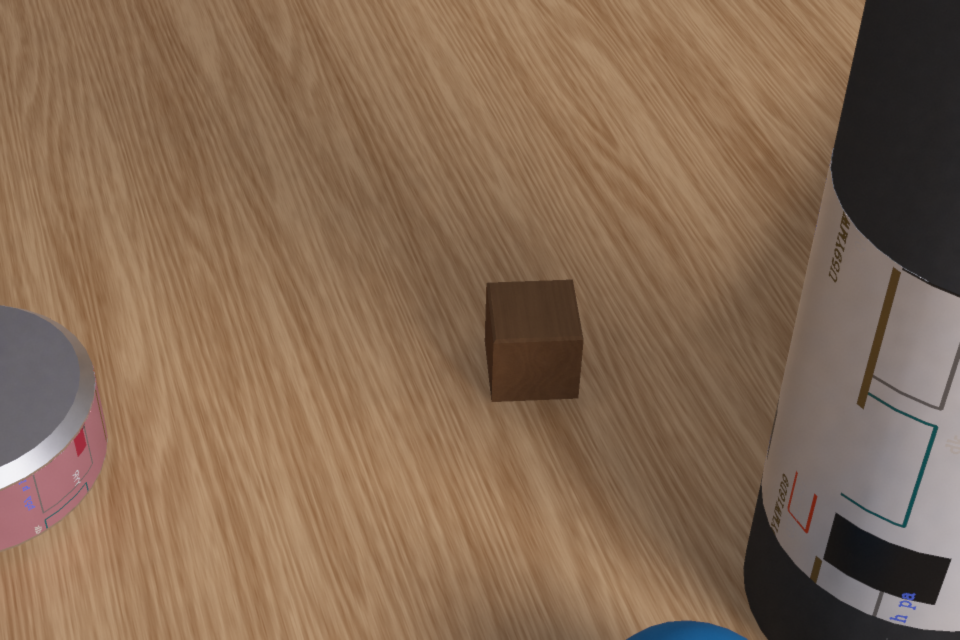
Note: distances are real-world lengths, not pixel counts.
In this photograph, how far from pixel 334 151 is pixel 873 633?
0.305 metres

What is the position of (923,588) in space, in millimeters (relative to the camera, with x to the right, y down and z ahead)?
(115, 70, 404)

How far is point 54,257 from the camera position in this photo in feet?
1.896

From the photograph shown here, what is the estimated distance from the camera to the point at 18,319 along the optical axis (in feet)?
1.649

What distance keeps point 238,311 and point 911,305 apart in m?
0.278

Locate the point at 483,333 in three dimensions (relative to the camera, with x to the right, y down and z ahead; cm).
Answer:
(0.1, 0.5, 55.3)

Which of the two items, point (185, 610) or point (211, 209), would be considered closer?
point (185, 610)

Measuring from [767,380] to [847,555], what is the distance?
13.5cm

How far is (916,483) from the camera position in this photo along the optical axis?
38.1 centimetres

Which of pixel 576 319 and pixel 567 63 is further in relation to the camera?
pixel 567 63

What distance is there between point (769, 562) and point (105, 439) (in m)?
0.213

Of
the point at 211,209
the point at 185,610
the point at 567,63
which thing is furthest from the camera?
the point at 567,63

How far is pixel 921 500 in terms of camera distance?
384mm

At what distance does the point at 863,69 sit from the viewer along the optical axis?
0.342 metres

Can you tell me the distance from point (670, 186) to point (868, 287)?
0.857ft

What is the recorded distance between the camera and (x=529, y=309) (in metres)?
0.519

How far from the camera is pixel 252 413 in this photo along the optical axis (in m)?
0.522

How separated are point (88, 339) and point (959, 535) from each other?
30.5 centimetres

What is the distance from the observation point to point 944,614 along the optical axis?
1.346ft

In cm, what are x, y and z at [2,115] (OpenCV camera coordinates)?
(-19.7, -8.4, 64.2)

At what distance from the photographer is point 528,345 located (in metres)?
0.510

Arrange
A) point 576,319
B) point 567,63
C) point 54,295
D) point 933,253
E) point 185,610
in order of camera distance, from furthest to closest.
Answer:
point 567,63 > point 54,295 > point 576,319 > point 185,610 > point 933,253

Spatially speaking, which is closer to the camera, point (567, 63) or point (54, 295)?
point (54, 295)
